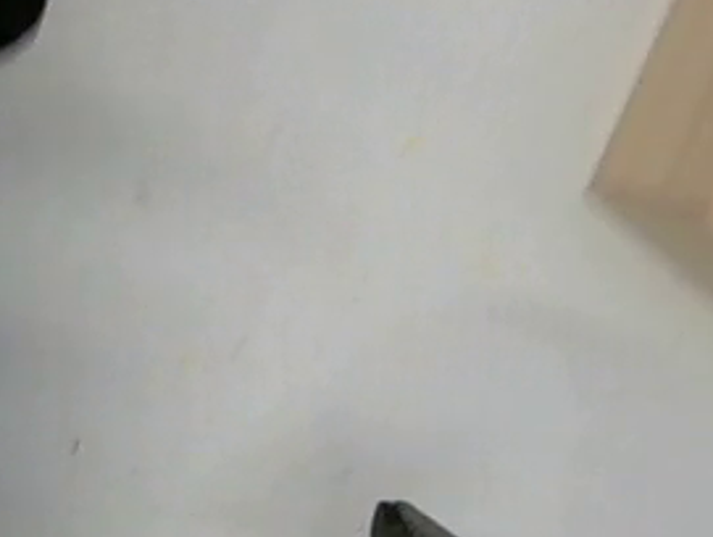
Q1. Which one is more distant from the lens: the point at <298, 243> or the point at <522, 354>?
A1. the point at <522, 354>

Q2. Roughly how far is the point at <393, 148> from the point at <72, 114> in the actual scene, in mm? No need to be exact.
A2. approximately 124 mm

Q3. The point at <377, 438> — depth, in mm? No need to be exact.
A3. approximately 393 mm

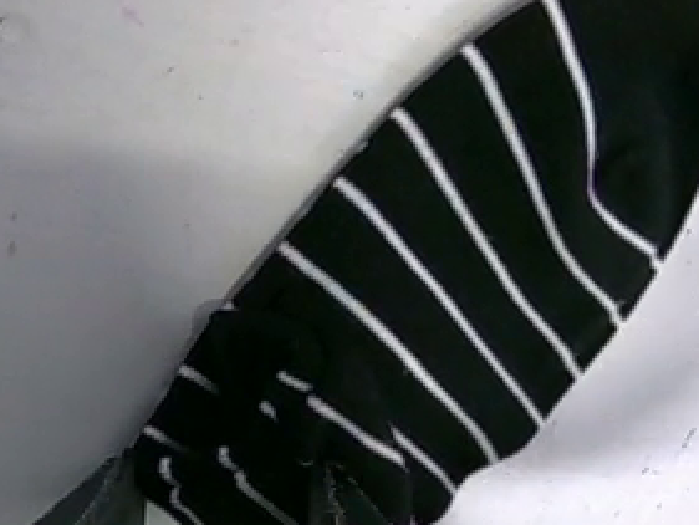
Q4. Which one is more distant from the lens: the point at <78, 444> or the point at <50, 98>?
A4. the point at <78, 444>

Q5. Roughly how far is the point at <277, 202> from the point at <50, 98> in the actual scene, in mm? No need to be exact.
A5. approximately 39 mm

Q6. The point at <488, 103> — depth, in mm? No need to be exact.
A6. approximately 152 mm

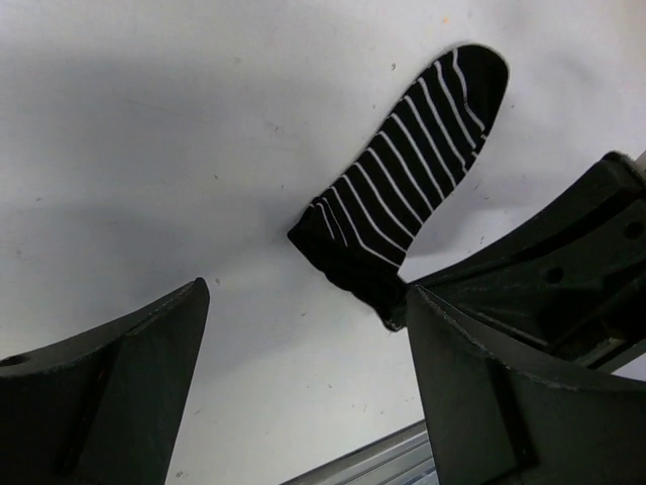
Q7. Which one is more distant from the lens: the point at <32, 325> or the point at <143, 454>?
A7. the point at <32, 325>

Q8. Roughly how far is the point at <32, 325> from the point at <498, 69> in the actual scene, in mm? No need to be exact.
A8. approximately 283 mm

Q9. The point at <498, 69> — depth, in mm? No need to be exact.
A9. approximately 249 mm

